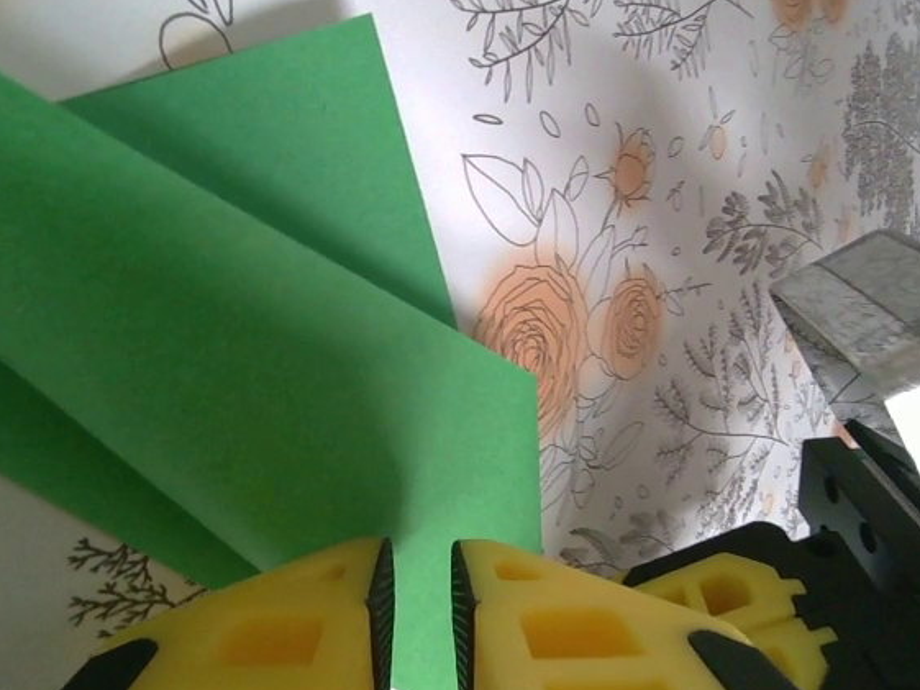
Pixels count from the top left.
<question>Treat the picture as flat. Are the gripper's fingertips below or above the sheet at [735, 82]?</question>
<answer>The gripper's fingertips appear below the sheet at [735, 82] in the picture.</answer>
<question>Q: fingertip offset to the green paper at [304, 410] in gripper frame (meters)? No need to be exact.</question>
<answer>Should be 0.02 meters to the left, 0.02 meters up and 0.01 meters forward.</answer>
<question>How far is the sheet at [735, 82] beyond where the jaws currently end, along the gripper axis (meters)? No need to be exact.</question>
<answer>Estimated 0.13 meters.</answer>
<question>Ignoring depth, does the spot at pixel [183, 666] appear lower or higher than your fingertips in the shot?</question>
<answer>In the shot, the spot at pixel [183, 666] appears lower than the fingertips.</answer>
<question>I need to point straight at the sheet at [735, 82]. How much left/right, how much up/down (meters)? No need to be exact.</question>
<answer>0.09 meters to the right and 0.06 meters up should do it.</answer>
